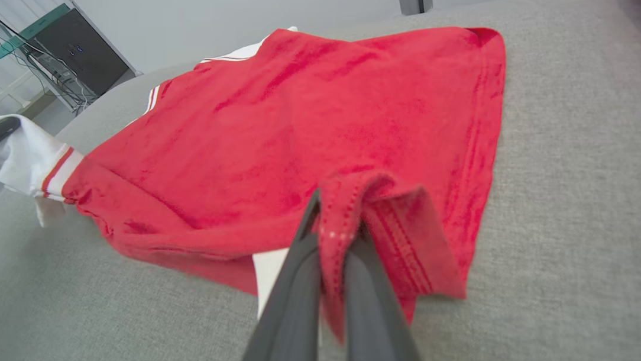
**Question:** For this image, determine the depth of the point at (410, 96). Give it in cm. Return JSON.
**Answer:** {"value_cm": 20}

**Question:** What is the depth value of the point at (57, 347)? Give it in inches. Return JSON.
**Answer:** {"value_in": 8}

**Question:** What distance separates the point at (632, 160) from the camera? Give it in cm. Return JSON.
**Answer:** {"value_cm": 13}

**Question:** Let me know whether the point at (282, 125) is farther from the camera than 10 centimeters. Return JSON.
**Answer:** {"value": true}

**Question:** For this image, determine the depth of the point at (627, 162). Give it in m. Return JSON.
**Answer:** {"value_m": 0.13}

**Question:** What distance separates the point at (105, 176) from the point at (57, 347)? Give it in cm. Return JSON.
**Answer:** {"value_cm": 13}

